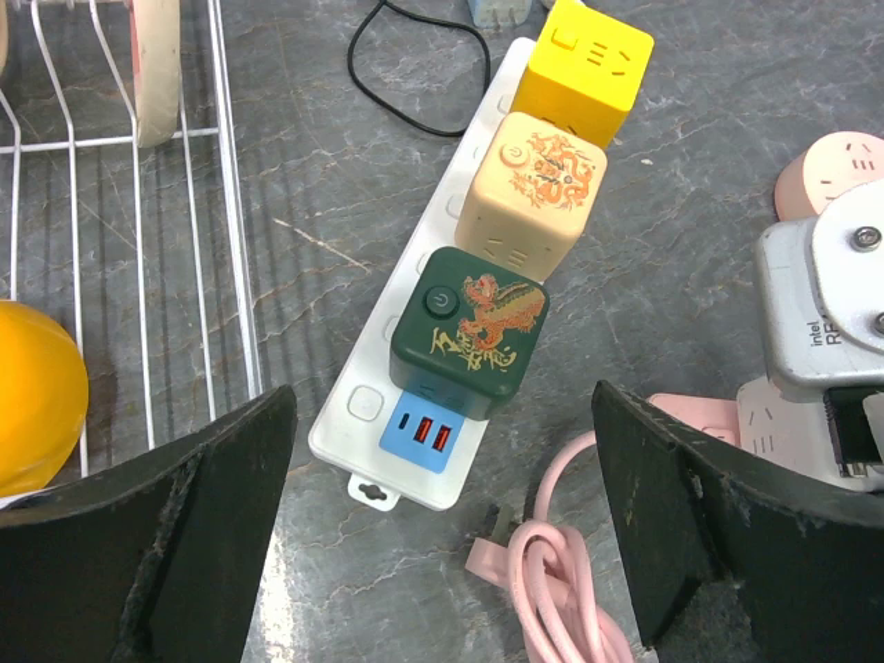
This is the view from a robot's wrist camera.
1. To drag a cursor across this photo from the beige cube seen at column 539, row 178 to the white power strip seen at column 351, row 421, which way would you move the mouse, left or right?
A. right
B. left
B
2. Which direction, left or right, would the white power strip travel in this view if relocated farther from the gripper on the same side?
A. left
B. right
A
3. In OpenGL-style texture coordinates with v = 0 at the bottom of the image, which has the greater v, the yellow cube seen at column 582, row 82 or the white power strip?
A. the white power strip
B. the yellow cube
B
